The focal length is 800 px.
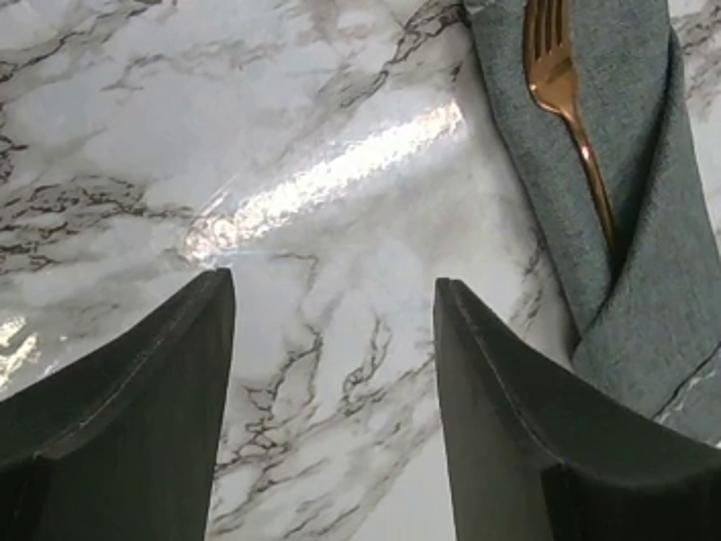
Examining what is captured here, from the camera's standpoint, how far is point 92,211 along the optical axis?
225mm

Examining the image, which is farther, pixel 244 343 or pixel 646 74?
pixel 646 74

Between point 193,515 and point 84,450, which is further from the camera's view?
point 193,515

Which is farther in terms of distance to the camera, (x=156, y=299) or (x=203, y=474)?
(x=156, y=299)

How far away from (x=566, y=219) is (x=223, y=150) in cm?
13.2

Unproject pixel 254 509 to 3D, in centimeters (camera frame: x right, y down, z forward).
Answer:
(-3.6, 7.9, 27.6)

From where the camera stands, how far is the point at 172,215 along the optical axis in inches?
9.35

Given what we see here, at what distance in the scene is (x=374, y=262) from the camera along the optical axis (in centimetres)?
27.9

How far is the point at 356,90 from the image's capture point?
261 millimetres

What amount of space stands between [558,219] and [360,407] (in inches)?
3.94

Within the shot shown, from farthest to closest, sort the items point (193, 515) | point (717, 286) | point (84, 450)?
point (717, 286), point (193, 515), point (84, 450)

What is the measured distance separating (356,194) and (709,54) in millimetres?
193

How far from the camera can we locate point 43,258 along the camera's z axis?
221 mm

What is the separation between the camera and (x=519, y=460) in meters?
0.07

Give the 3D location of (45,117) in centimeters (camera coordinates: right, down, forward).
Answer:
(-8.5, -4.1, 21.2)

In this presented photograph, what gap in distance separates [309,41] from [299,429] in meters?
0.13

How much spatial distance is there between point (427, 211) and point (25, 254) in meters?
0.14

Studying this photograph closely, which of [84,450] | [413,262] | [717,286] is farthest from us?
[717,286]

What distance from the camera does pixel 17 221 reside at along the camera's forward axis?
0.21 meters

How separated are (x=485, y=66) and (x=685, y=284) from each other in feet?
0.45

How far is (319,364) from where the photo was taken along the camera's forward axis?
276 millimetres

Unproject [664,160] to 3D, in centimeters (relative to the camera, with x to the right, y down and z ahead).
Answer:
(11.8, -4.3, 30.6)

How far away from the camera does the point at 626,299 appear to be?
31.3cm
